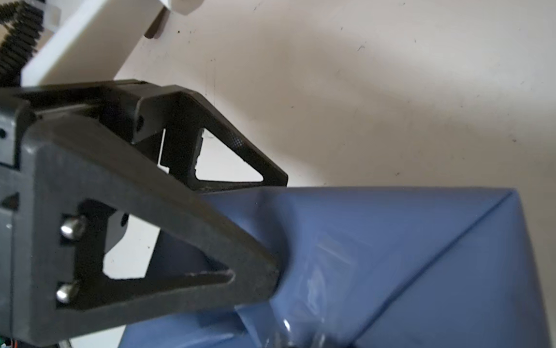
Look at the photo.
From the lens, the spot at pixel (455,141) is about 0.22 m away.
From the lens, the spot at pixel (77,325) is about 0.10 m away.
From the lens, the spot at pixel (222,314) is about 0.11 m away.
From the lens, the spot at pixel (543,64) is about 0.21 m away.
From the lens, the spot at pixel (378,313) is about 0.09 m away.
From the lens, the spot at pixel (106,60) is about 0.14 m away.
